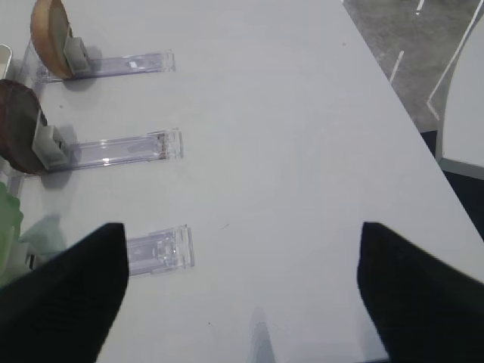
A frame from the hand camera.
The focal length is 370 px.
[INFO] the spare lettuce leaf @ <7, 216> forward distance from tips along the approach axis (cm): 16.1
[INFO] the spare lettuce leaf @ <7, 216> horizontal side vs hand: left
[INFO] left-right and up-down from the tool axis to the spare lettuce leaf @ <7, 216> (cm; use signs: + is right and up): -18.9, -7.7
